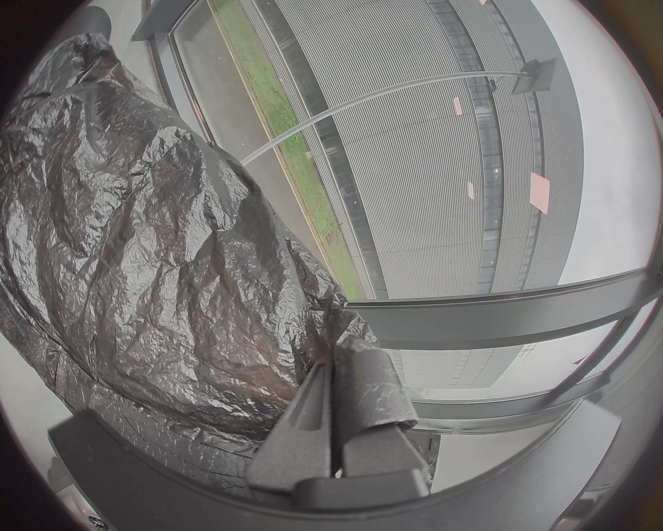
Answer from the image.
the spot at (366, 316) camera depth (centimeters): 65.8
